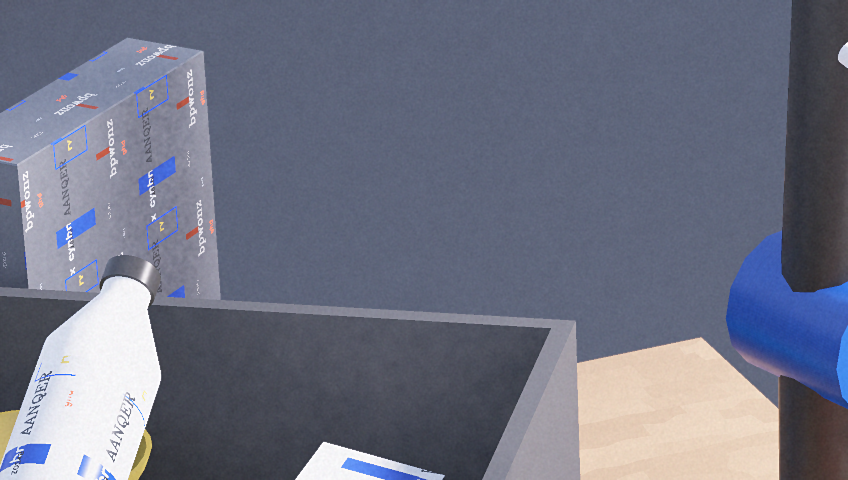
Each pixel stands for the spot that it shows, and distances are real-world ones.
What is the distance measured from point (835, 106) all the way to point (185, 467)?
0.41 meters

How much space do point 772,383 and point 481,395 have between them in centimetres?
183.5

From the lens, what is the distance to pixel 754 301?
7.370 feet

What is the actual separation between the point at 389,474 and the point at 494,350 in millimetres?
92

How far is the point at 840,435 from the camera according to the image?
2.25 meters

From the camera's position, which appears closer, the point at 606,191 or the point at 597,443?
the point at 597,443

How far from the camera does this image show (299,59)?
482.5 cm

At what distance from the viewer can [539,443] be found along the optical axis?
204.9cm

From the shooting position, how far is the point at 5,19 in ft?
16.39

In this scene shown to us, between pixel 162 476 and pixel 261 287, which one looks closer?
pixel 162 476

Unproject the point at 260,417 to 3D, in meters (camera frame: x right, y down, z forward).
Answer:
(-0.090, 0.098, 2.187)

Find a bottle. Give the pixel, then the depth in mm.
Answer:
[91,385], 2014 mm

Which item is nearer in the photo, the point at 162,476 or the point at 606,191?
the point at 162,476

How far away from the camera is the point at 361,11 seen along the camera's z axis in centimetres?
496.7

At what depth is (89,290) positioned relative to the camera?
2.28 meters

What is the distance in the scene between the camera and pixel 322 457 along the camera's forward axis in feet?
6.92

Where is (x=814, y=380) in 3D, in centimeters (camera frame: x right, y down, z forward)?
(21.9, 7.9, 222.4)

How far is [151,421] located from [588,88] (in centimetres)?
253.5
